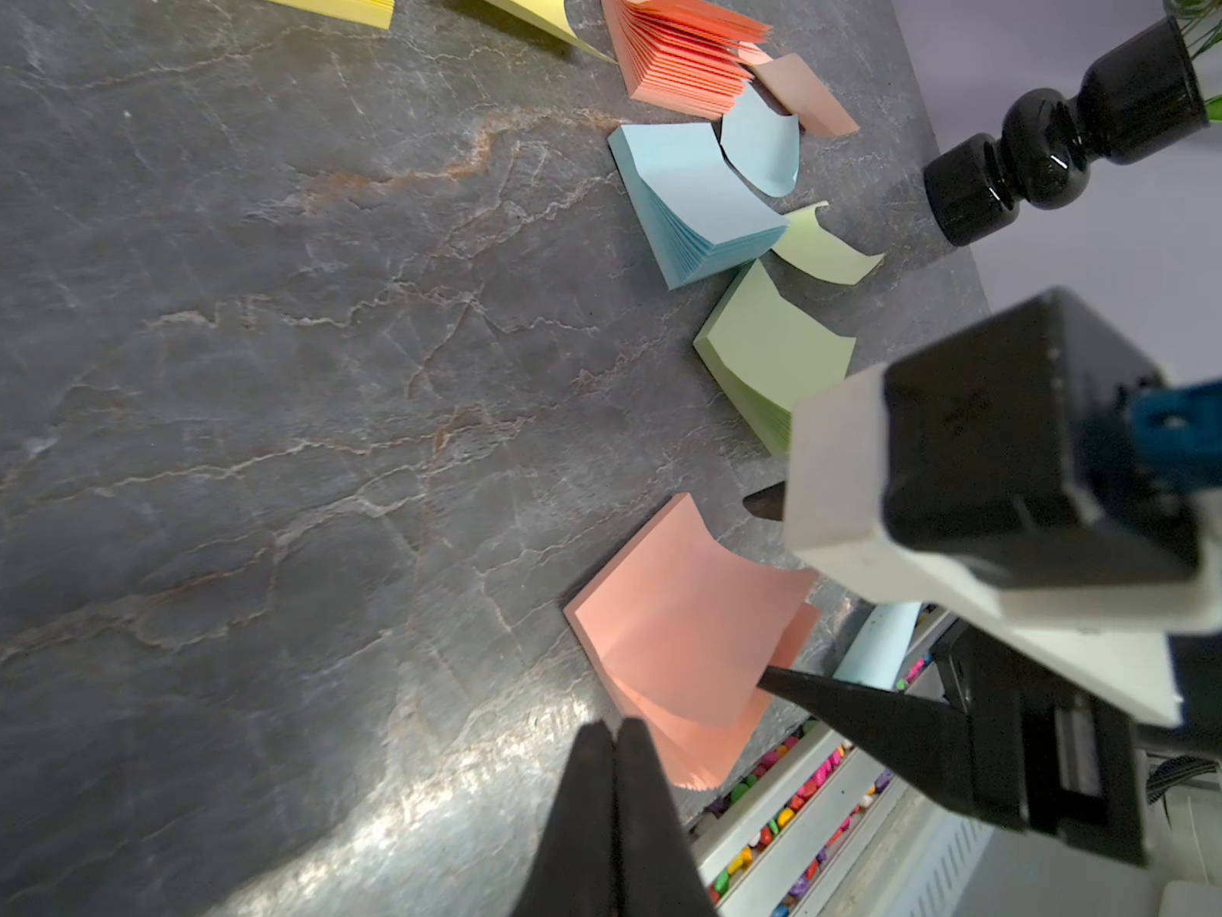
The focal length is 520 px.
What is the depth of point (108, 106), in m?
0.142
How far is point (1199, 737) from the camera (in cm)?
10.3
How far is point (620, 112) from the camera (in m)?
0.267
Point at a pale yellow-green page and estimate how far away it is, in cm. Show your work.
Position in the image: (812, 248)
Opposite edges: (786, 214), (859, 281)
Apparent span = sqrt((859 - 786)^2 + (281 - 214)^2) = 99 px
Physical span ≈ 6.4 cm
Depth = focal length * physical span / apparent span = 520 * 6.4 / 99 = 33.6 cm
